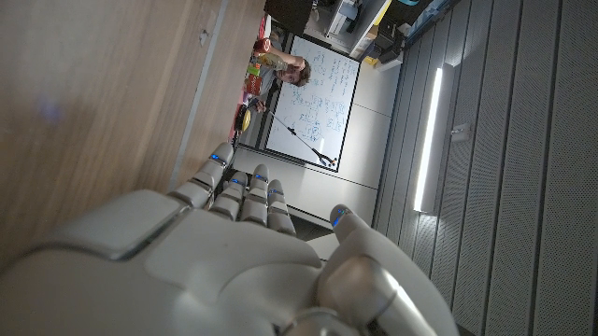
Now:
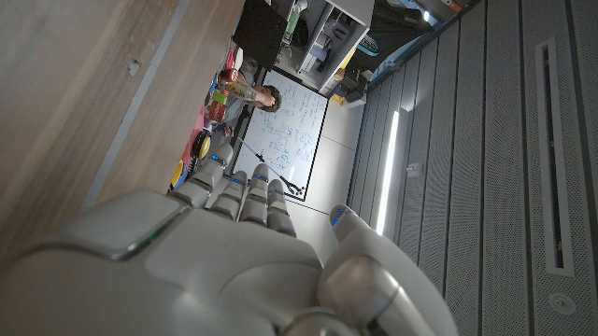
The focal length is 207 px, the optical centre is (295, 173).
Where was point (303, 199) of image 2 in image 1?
[336, 170]
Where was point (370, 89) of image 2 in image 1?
[408, 45]
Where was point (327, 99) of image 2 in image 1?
[359, 63]
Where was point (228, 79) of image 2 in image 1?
[261, 50]
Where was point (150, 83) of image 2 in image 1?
[212, 53]
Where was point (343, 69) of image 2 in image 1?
[376, 26]
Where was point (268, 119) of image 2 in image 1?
[297, 90]
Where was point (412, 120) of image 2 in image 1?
[459, 76]
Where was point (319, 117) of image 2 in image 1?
[350, 83]
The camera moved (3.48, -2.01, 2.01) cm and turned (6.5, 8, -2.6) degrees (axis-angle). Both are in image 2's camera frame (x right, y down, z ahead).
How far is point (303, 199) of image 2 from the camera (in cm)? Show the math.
Same point in image 1: (336, 170)
Lens distortion: small
Without the rotation = (336, 170) rotated by (-6.5, -8, 2.6) degrees = (306, 195)
Shift in y = 195 - 199 = -4 px, too small to triangulate
Depth ≈ 218.6 cm
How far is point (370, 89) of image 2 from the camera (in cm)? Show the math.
Same point in image 1: (408, 45)
Lens distortion: small, but non-square pixels can throw off triangulation
Depth ≈ 295.2 cm
